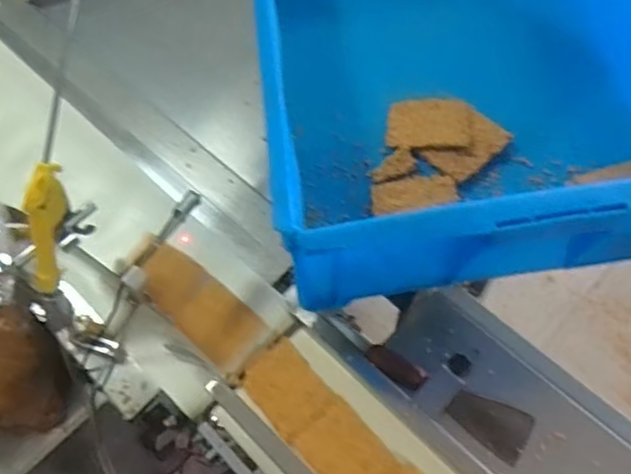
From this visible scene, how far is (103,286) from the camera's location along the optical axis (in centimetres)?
74.0

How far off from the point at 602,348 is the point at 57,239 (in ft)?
4.001

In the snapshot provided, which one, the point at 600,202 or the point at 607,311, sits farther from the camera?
the point at 607,311

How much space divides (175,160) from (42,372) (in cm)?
30.6

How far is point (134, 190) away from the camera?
813mm

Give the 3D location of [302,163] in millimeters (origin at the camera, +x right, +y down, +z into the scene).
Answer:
(-15, -81, 664)

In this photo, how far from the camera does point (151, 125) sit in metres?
0.816

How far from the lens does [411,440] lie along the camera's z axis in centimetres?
60.1

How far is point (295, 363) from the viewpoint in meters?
0.649

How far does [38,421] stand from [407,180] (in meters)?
0.530

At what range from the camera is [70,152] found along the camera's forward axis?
78.9cm

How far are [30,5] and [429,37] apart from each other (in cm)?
64.8

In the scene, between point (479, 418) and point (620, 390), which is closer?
point (479, 418)

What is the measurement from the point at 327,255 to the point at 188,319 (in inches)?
10.09

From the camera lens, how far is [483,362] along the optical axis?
2.094ft

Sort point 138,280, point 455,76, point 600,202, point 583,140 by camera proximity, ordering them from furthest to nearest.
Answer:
point 455,76 → point 583,140 → point 138,280 → point 600,202

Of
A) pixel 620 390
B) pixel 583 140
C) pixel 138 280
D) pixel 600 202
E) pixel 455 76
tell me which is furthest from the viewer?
pixel 620 390

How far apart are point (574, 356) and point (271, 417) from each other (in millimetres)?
992

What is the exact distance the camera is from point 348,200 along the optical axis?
0.652m

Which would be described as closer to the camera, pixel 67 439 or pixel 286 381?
pixel 286 381

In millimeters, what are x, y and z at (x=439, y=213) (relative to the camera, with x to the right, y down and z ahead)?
(94, -18, 460)

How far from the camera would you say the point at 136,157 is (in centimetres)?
81.4

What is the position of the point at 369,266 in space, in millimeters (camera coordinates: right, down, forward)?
(47, 26, 529)
